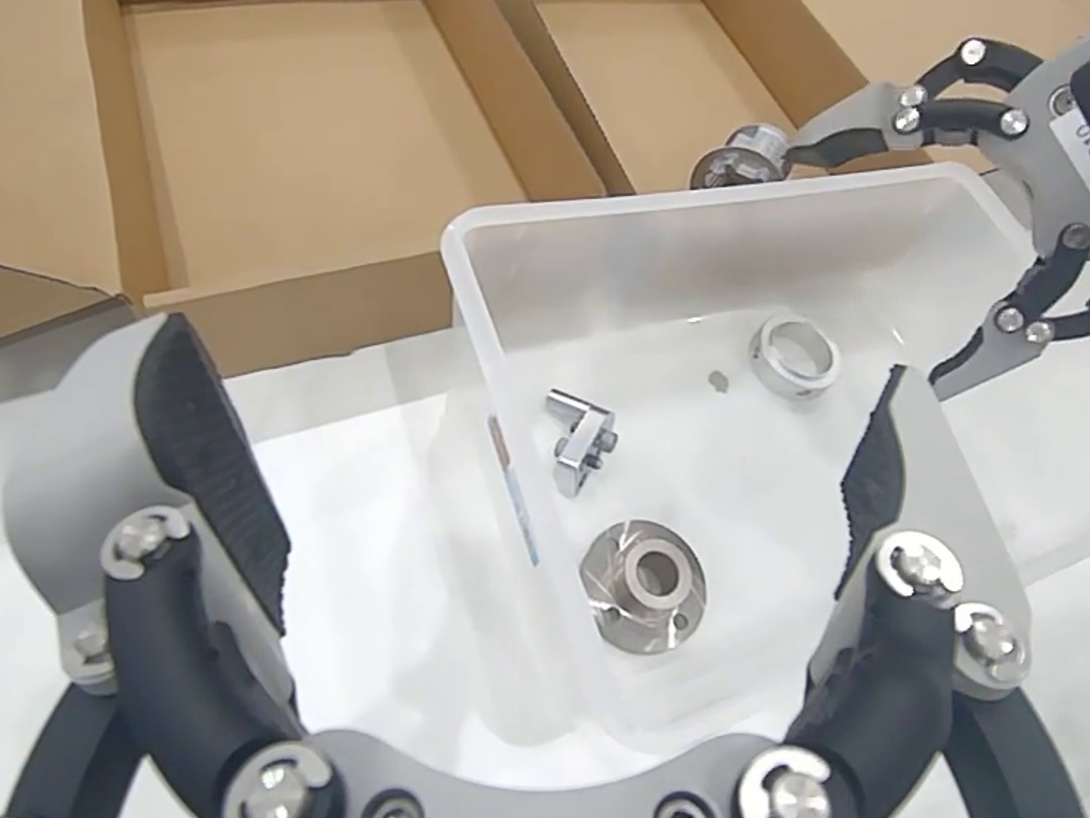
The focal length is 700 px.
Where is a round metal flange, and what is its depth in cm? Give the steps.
Position in the image: (643, 581)
Edges: (624, 523), (667, 650)
Size in pixels = sqrt((667 - 624)^2 + (650 - 523)^2) = 134 px
Actual size ≈ 5.6 cm
Distance from the camera = focal length * actual size / size in pixels = 700 * 5.6 / 134 = 29.3 cm
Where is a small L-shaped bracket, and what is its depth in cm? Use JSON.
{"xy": [577, 436], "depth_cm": 33.4}
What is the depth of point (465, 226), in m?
0.288
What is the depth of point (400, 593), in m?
0.295
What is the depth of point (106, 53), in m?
0.364
